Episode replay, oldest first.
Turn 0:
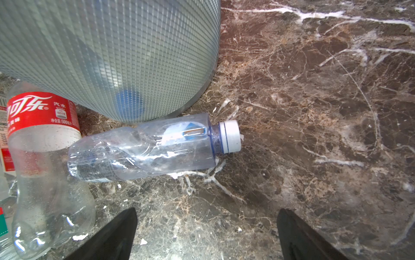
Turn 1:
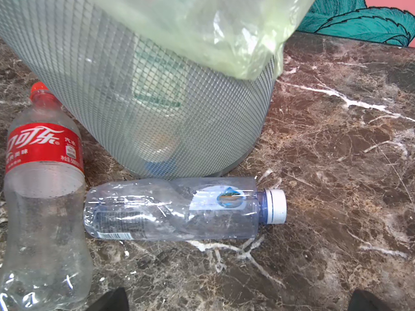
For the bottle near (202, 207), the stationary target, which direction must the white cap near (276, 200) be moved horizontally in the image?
Left
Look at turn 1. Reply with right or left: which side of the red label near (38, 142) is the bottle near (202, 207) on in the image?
Right
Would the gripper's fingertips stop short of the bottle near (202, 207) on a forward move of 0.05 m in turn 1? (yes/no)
Yes
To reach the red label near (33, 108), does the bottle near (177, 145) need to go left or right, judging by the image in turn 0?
Left
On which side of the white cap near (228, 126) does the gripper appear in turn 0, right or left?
Left
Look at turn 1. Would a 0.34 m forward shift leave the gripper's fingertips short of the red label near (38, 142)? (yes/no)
No
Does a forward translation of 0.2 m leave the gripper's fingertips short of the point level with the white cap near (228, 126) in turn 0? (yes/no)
No
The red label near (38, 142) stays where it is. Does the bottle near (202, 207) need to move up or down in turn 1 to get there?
Up
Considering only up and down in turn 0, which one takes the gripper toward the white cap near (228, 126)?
Up
